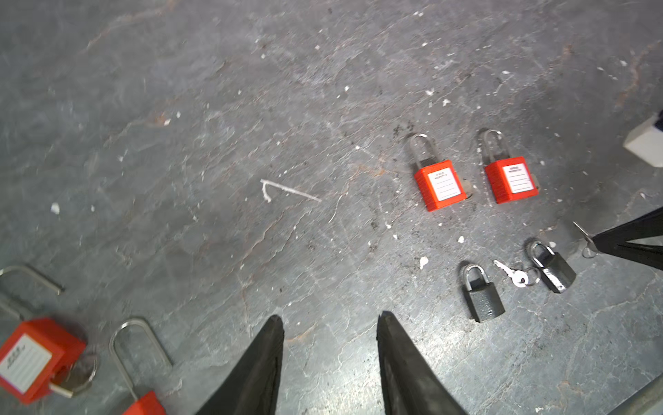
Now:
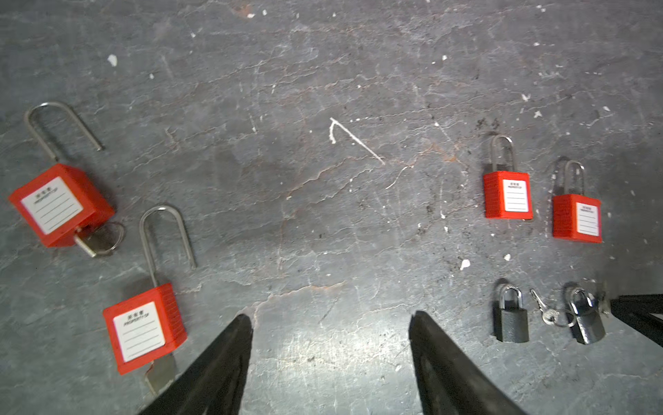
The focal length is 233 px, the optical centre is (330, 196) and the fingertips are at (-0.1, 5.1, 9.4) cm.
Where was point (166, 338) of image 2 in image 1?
out of view
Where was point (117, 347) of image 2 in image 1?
out of view
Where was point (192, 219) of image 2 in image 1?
[159, 322]
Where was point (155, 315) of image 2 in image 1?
out of view
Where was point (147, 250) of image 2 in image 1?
[122, 369]
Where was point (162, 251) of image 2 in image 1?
[138, 363]
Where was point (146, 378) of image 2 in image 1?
out of view
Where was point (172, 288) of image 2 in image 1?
[156, 394]
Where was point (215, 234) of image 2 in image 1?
[183, 328]
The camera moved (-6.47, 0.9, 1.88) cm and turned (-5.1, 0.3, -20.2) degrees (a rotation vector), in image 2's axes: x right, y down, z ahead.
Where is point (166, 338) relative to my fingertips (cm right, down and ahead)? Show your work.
Match in image 1: out of view, so can't triangulate
Depth ≈ 17.0 cm
Right of the camera ≈ -12.0 cm
Down from the camera ≈ 9.7 cm
Offset = (right, down, depth) − fingertips = (-12.0, 9.7, 17.0) − (-0.1, 5.1, 9.4) = (-11.9, 4.6, 7.6) cm
Would the fingertips close on that exact spot? no
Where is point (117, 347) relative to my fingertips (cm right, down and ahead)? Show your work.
Match in image 1: out of view, so can't triangulate
Depth ≈ 16.5 cm
Right of the camera ≈ -15.2 cm
Down from the camera ≈ 10.0 cm
Offset = (right, down, depth) − fingertips = (-15.2, 10.0, 16.5) − (-0.1, 5.1, 9.4) = (-15.1, 4.9, 7.1) cm
Would the fingertips close on that exact spot? no
